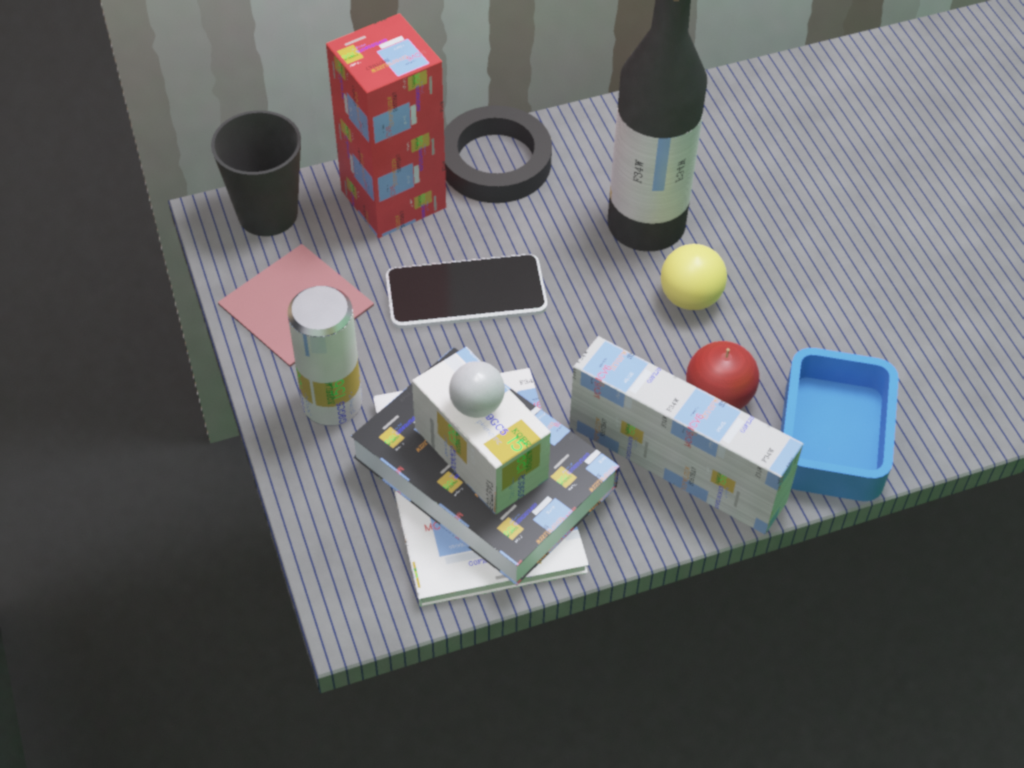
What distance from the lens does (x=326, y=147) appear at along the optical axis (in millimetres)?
1806

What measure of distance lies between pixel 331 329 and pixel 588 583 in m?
0.293

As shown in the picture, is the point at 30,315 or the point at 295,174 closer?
the point at 295,174

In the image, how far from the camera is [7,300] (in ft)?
7.566

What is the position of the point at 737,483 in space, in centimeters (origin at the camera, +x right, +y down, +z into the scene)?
(18.4, 8.1, 130.1)

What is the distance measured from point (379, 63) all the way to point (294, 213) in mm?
197

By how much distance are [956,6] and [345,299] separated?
1055mm

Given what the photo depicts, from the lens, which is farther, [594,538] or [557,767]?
[557,767]

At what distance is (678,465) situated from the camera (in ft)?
4.376

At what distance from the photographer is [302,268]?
1493 millimetres

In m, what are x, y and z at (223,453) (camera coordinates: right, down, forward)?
(-0.389, 0.094, 2.154)

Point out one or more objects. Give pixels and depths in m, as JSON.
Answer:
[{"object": "box", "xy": [683, 434], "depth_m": 1.297}]

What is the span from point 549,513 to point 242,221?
44.6 centimetres

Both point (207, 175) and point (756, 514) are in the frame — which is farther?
point (207, 175)

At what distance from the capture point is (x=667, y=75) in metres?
1.351

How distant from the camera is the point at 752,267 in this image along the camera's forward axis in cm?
150.5

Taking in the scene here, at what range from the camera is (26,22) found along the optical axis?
8.725ft

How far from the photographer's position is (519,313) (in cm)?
146.1
